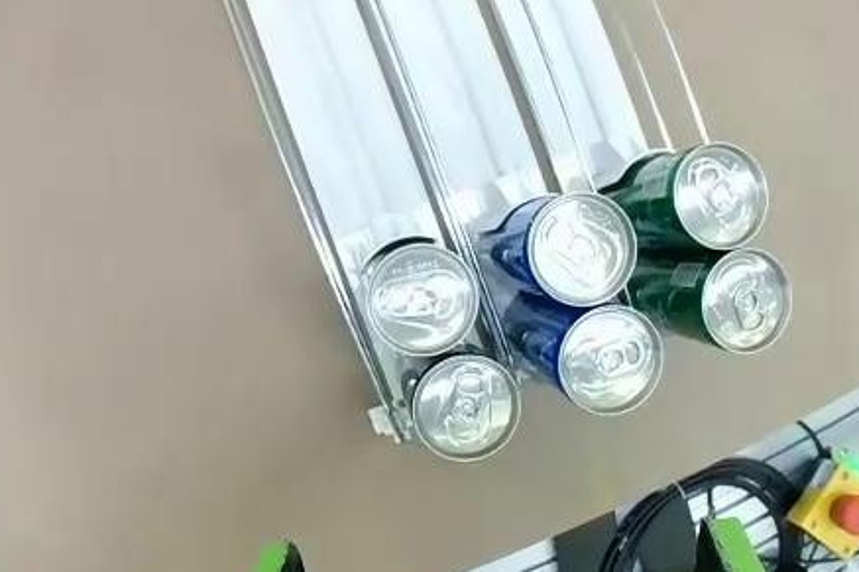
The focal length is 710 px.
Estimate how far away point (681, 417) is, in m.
0.484
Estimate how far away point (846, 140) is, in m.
0.471
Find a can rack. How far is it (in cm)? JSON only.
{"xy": [344, 69], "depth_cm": 41.4}
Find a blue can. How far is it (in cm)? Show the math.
Position in the image: (598, 352)
Edge pixels: (574, 402), (586, 309)
Size in pixels = sqrt((586 - 574)^2 + (402 - 309)^2) = 94 px
Physical size: about 4.3 cm
Depth = focal length * physical size / size in pixels = 710 * 4.3 / 94 = 32.5 cm
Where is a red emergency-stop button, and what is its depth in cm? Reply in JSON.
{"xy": [852, 512], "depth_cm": 57.2}
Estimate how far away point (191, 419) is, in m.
0.441
